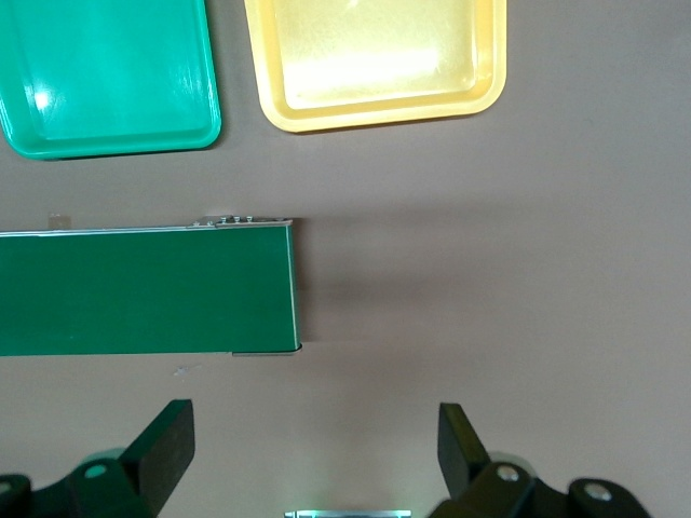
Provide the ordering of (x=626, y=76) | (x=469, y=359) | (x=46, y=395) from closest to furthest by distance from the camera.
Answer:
(x=626, y=76) → (x=469, y=359) → (x=46, y=395)

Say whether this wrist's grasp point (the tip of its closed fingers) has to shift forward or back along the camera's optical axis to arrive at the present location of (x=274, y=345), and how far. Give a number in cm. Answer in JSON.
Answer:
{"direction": "forward", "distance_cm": 32.7}

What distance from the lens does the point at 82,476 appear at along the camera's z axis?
0.102 meters

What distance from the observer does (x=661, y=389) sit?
56.4 centimetres

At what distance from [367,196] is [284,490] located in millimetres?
465

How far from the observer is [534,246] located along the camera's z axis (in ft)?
1.689

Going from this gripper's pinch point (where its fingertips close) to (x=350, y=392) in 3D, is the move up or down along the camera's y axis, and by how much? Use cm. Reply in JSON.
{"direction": "down", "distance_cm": 12.4}

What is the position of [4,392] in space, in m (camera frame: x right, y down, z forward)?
(-0.500, 0.191, 0.603)

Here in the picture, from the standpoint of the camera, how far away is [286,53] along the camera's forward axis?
463mm

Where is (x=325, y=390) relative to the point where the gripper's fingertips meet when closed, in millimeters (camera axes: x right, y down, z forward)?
(-21, 121, 420)

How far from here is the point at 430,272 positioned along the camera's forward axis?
529 millimetres

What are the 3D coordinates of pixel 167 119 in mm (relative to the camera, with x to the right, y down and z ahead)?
(-211, -166, 487)

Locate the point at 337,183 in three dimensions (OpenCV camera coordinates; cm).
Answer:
(-1.3, -9.2, 50.3)

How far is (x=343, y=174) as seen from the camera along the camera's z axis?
0.499 meters

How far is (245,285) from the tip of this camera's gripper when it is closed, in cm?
32.8

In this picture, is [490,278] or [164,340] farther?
[490,278]

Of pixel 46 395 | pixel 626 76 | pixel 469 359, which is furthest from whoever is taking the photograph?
pixel 46 395

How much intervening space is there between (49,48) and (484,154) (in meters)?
0.512

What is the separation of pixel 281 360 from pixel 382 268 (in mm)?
191

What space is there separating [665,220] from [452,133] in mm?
282

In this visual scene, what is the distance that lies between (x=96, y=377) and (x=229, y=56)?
1.549 ft

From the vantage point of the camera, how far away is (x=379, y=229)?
516 mm

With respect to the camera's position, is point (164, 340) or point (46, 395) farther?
point (46, 395)

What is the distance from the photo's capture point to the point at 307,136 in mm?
488

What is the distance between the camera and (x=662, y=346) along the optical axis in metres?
0.547

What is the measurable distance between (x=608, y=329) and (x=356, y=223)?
14.09 inches

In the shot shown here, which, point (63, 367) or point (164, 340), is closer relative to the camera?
point (164, 340)
